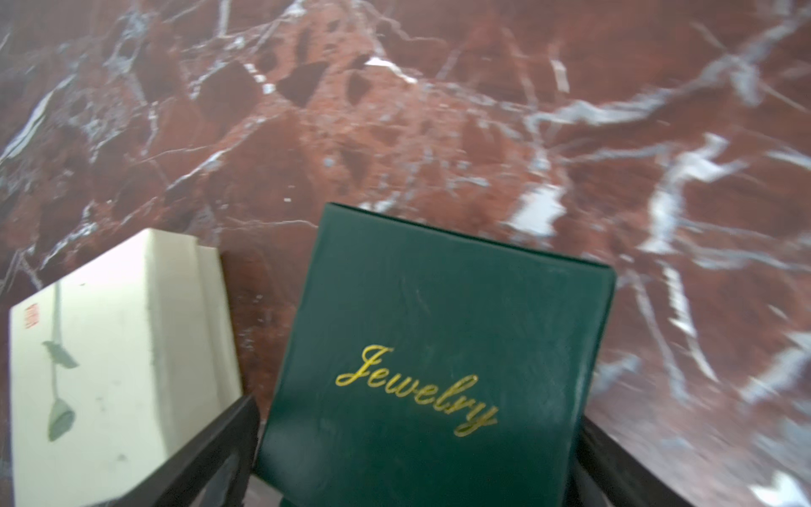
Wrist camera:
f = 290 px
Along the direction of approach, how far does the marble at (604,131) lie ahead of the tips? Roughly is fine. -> 5 cm.
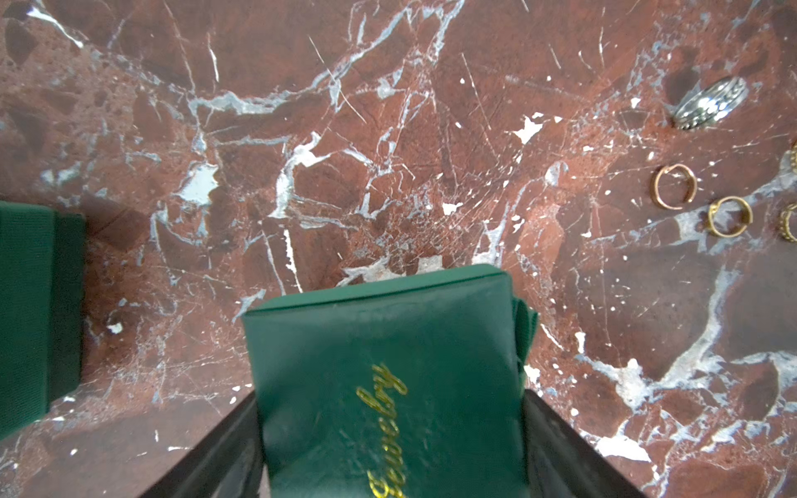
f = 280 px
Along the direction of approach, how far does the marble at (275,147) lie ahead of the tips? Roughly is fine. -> 8 cm.
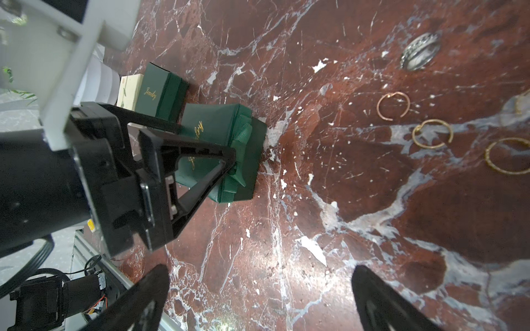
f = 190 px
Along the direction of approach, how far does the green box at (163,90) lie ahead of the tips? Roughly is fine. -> 23 cm.
